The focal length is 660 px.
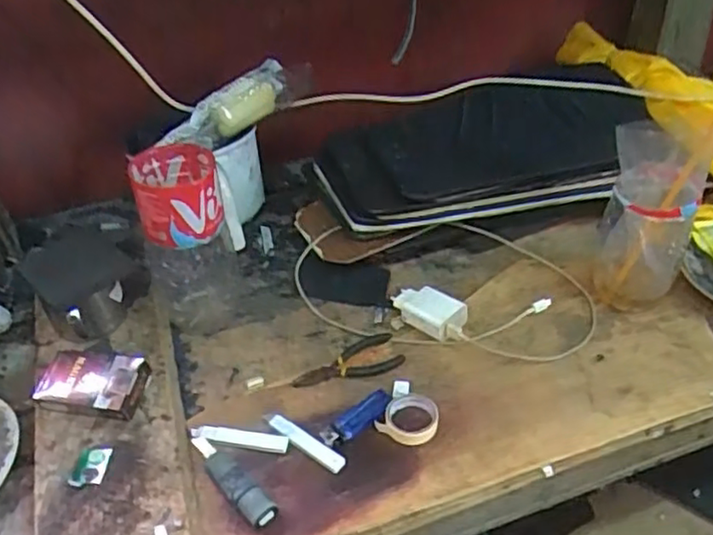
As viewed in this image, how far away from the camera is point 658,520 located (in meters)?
1.34

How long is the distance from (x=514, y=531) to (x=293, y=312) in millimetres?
788

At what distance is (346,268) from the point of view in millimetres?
773

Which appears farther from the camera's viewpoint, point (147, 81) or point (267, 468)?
point (147, 81)

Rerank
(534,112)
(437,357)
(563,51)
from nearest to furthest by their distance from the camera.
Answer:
(437,357) < (534,112) < (563,51)

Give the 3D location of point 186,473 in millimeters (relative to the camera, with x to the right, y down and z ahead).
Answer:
(-149, 181, 578)

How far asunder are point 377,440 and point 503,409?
0.13 m

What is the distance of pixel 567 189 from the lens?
779 mm

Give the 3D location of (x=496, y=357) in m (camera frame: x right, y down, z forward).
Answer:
(0.145, 0.093, 0.681)

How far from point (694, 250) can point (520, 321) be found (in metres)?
0.24

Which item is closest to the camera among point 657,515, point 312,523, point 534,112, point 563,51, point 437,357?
point 312,523

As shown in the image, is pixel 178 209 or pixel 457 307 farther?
pixel 457 307

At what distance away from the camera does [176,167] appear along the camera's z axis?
2.155ft

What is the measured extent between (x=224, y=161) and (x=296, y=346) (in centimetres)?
24.8

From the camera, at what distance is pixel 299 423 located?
616 millimetres

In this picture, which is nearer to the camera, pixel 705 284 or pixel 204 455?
pixel 204 455

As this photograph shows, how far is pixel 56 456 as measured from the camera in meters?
0.59

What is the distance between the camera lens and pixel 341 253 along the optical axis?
76.3cm

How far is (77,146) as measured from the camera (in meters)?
0.82

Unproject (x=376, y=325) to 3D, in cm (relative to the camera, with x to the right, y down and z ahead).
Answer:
(2.2, 6.4, 71.8)

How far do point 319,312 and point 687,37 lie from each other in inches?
28.67

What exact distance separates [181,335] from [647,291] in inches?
19.84

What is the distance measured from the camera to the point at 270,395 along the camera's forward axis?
65.2 cm
